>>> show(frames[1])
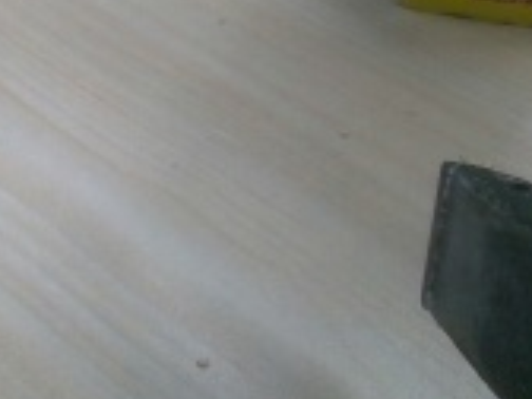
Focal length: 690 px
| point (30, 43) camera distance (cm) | 17 |
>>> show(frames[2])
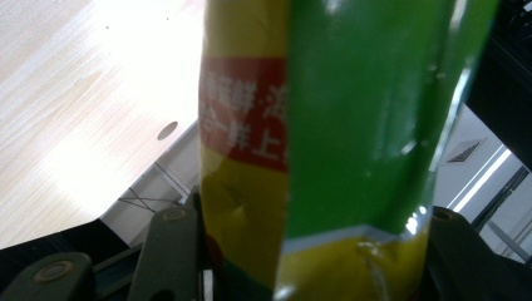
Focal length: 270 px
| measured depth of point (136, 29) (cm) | 27 |
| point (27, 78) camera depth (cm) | 22 |
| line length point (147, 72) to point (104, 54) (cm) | 8 |
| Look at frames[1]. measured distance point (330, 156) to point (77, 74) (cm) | 6 |
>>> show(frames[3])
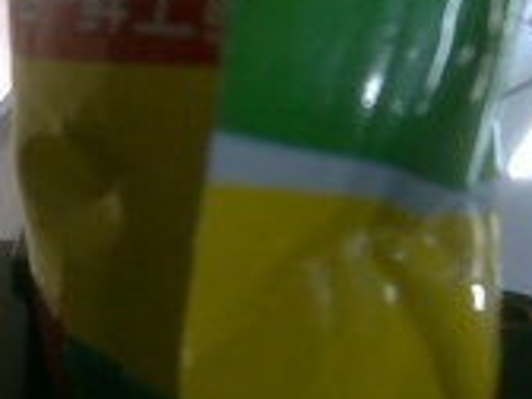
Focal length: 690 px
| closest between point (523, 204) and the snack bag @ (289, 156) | snack bag @ (289, 156) |
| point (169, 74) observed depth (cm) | 5 |
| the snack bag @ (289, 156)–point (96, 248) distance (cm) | 2 |
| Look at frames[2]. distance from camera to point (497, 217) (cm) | 271 |
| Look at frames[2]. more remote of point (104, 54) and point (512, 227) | point (512, 227) |
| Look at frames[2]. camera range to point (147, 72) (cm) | 35 |
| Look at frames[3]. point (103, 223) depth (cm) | 6 |
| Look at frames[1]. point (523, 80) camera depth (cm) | 18 |
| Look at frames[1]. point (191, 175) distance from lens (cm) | 16 |
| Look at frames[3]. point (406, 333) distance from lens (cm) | 6 |
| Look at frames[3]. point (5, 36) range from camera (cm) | 54 |
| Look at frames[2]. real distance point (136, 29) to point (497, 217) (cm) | 355 |
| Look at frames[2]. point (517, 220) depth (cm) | 267 |
